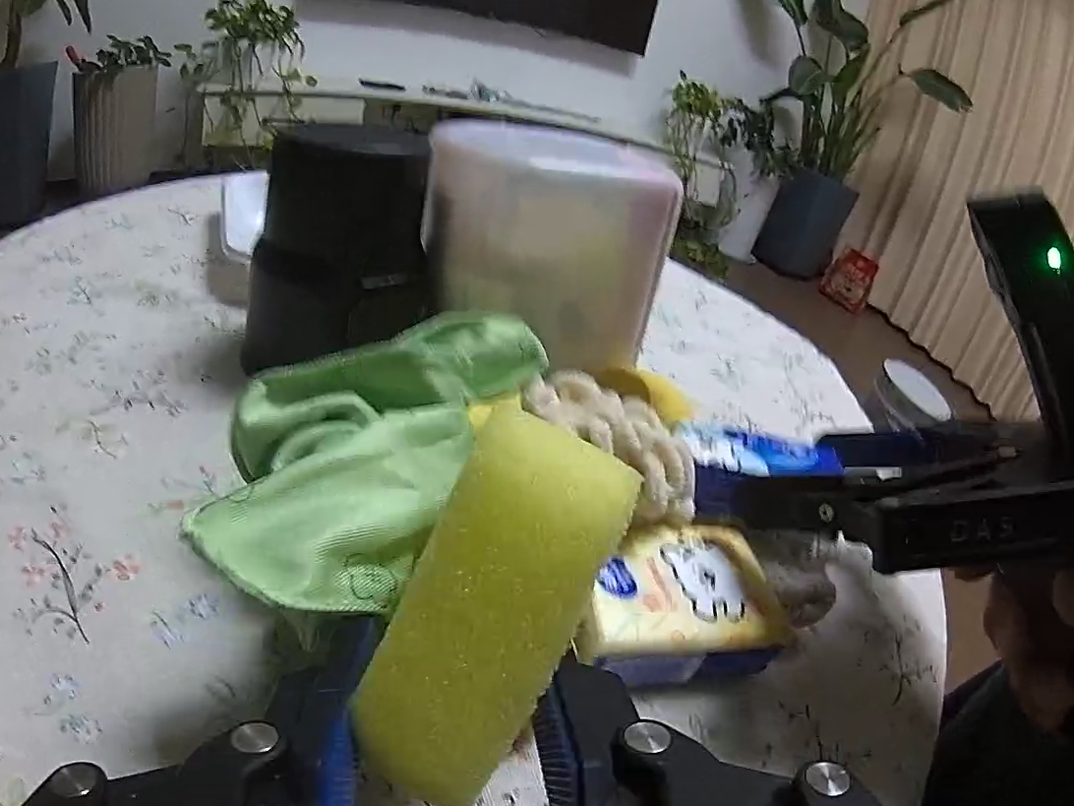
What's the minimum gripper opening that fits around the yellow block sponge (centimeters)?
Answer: 2.4 cm
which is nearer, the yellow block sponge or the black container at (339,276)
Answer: the yellow block sponge
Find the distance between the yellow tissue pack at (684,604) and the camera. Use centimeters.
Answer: 17.2 cm
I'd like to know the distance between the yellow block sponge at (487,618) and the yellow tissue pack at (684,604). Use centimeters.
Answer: 11.3 cm
